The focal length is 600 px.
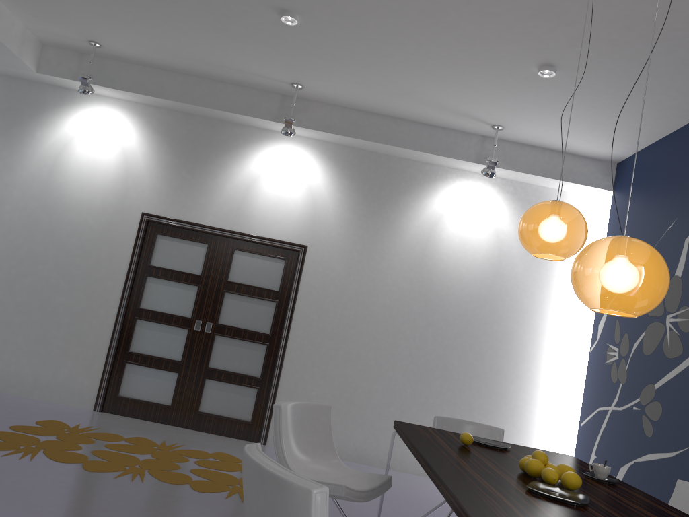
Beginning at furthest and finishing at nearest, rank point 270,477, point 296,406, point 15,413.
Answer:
1. point 15,413
2. point 296,406
3. point 270,477

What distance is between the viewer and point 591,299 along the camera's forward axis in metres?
2.31

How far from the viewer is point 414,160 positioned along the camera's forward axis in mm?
6391

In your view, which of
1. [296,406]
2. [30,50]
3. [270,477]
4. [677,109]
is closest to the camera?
[270,477]

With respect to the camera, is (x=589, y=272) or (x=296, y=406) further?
(x=296, y=406)

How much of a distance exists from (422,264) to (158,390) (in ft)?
9.81

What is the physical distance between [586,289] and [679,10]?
89.8 inches

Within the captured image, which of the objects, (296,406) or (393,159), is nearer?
(296,406)

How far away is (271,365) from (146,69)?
3283 millimetres

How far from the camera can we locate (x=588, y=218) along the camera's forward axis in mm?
6384

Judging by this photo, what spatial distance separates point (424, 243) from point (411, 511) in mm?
2708

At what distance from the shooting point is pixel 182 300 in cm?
616

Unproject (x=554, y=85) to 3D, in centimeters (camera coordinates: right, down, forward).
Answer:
(167, -138, 477)

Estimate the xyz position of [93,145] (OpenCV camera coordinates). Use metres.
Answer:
(-2.64, -1.19, 6.28)

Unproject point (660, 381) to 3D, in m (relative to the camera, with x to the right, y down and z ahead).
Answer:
(2.44, 0.95, 4.61)

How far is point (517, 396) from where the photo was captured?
613cm

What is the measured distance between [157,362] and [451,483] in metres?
4.51

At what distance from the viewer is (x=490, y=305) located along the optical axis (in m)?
6.24

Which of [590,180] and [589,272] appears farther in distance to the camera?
[590,180]

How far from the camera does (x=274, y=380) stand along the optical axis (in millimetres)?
6062

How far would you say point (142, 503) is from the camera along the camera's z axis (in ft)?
11.9

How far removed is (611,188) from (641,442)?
2626mm

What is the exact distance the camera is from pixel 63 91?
6.34 m
